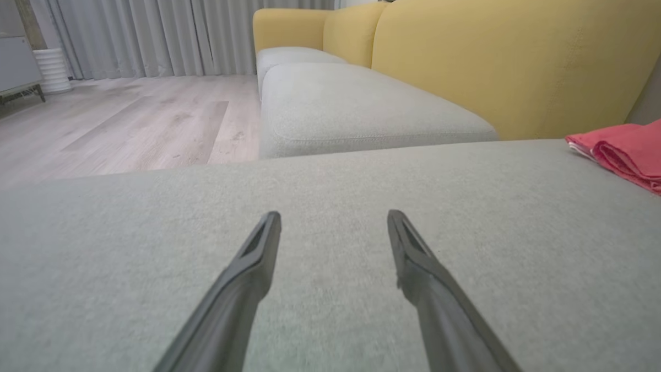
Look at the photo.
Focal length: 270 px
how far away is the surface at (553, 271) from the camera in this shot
It's roughly 17.3 centimetres from the lens.
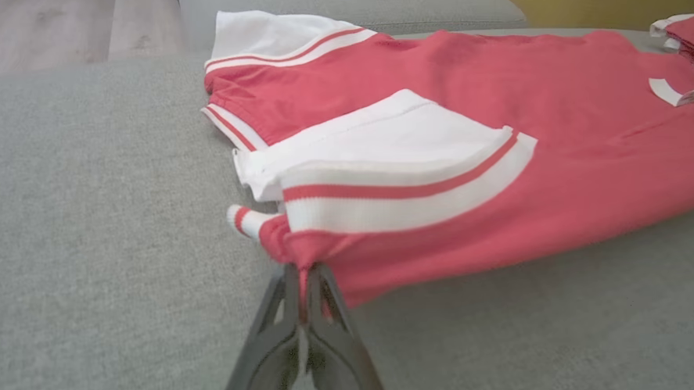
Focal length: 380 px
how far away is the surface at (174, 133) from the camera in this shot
It's roughly 22.5 centimetres from the lens.
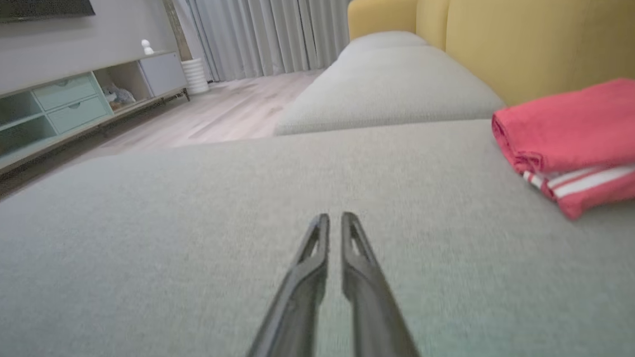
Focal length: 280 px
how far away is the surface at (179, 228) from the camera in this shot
It's roughly 26.3 centimetres from the lens.
